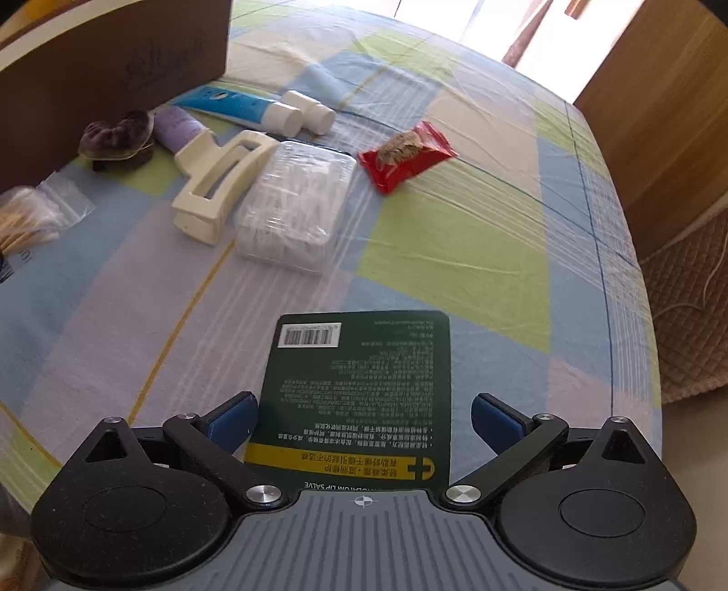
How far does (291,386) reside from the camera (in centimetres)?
13.8

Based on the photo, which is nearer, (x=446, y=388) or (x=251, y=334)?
(x=446, y=388)

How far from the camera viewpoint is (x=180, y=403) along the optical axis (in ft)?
0.481

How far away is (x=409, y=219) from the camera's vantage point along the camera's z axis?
0.237 metres

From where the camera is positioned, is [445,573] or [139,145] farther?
[139,145]

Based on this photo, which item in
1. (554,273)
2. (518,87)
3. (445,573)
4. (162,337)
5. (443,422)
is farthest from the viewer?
(518,87)

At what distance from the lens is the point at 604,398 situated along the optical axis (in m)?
0.212

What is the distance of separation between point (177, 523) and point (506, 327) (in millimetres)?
217

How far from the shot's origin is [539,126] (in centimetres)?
39.4

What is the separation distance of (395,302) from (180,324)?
4.90 inches

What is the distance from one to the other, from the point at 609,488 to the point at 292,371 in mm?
124

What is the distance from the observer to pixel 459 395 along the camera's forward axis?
0.186m

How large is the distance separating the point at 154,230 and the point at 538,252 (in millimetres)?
294

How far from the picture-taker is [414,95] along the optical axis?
334 mm

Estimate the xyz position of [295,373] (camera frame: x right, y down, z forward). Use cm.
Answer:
(-2.9, 2.5, 14.1)

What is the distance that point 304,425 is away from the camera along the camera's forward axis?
12.9 cm

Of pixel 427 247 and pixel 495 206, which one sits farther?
pixel 495 206

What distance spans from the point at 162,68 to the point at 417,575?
0.366 m

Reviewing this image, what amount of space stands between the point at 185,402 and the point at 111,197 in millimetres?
163

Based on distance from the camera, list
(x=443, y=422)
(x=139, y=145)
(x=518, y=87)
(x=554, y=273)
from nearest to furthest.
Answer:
1. (x=443, y=422)
2. (x=139, y=145)
3. (x=554, y=273)
4. (x=518, y=87)

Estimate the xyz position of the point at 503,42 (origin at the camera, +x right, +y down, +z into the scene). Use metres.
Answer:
(0.693, -1.339, 1.164)

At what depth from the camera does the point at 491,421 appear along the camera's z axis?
0.375ft

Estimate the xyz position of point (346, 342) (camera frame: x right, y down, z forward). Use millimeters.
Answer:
(-7, 12, 144)
